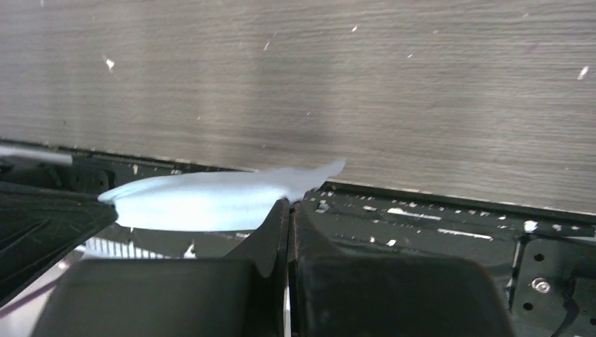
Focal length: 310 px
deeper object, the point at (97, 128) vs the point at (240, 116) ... The point at (97, 128)
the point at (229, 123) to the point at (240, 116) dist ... 1.4 centimetres
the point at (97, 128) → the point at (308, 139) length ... 26.1 centimetres
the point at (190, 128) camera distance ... 31.3 centimetres
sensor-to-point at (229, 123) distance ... 29.7 centimetres
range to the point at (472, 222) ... 23.8 centimetres
